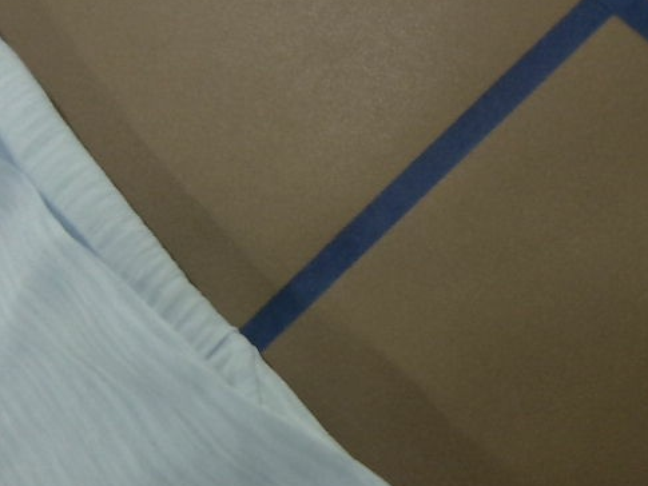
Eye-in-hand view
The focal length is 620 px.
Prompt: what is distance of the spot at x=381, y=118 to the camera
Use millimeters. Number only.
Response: 188

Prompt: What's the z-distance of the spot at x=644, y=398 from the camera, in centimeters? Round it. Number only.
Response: 16

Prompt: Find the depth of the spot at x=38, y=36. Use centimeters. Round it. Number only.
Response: 23

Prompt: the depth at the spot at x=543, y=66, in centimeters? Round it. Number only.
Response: 18

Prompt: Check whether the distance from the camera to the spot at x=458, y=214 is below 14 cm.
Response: no

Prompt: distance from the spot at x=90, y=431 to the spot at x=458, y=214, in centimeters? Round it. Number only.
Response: 12

